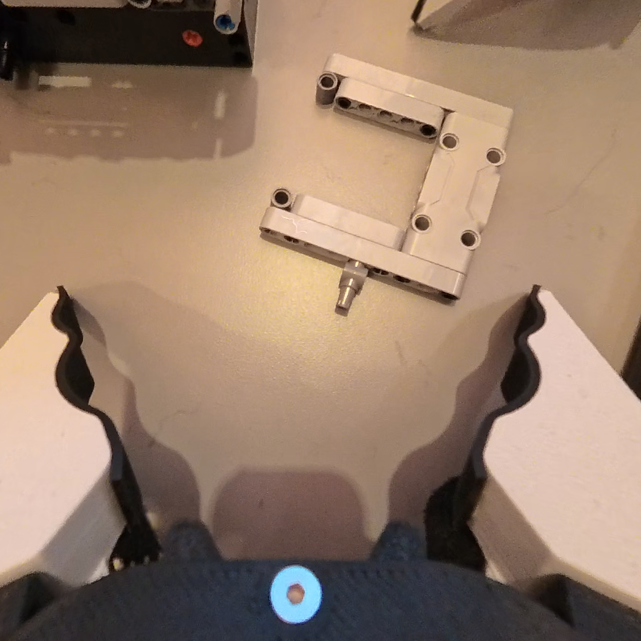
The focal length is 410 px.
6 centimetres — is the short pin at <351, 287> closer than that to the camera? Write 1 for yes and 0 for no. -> 0
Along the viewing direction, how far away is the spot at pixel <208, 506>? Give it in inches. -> 5.0 inches
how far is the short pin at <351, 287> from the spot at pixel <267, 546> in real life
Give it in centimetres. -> 8.6 centimetres
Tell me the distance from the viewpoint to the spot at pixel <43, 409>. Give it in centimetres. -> 7.6 centimetres
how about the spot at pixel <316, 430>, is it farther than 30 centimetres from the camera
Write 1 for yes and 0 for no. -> 0
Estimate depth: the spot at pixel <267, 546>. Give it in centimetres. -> 12.7 centimetres
